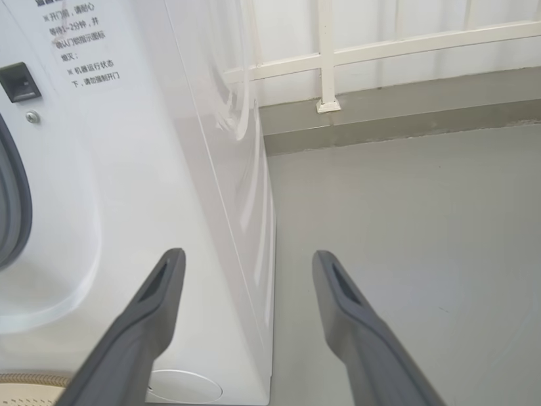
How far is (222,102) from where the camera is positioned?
0.301 m

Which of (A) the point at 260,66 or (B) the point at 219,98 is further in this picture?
(A) the point at 260,66

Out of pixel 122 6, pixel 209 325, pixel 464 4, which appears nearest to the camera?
pixel 122 6

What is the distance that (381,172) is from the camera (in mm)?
848

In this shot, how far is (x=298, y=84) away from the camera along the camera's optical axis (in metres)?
1.001

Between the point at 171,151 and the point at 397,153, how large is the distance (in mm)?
831

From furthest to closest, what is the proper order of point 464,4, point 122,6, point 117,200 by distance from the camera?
point 464,4, point 117,200, point 122,6

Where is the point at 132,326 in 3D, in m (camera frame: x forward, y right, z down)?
(0.068, -0.030, 0.027)

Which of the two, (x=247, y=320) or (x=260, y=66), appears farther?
(x=260, y=66)

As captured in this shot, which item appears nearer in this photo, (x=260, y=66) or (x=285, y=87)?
(x=260, y=66)

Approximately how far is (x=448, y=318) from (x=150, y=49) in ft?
1.771

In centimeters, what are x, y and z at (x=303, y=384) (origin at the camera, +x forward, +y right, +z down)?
(45.3, 4.7, 25.5)

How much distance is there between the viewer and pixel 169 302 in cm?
7.9

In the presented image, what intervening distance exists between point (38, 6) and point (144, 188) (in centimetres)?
11.1

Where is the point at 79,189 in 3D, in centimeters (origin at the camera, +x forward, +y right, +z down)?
(23.0, -14.3, -1.0)

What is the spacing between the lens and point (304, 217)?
754 mm

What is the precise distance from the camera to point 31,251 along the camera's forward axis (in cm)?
27.9

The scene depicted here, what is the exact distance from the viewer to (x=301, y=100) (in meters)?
1.045

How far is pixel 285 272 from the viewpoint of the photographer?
0.631 m

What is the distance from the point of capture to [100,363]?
0.193 ft

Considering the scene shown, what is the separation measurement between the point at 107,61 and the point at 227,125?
16.4 centimetres

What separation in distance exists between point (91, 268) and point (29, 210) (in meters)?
0.071

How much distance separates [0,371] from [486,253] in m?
0.791
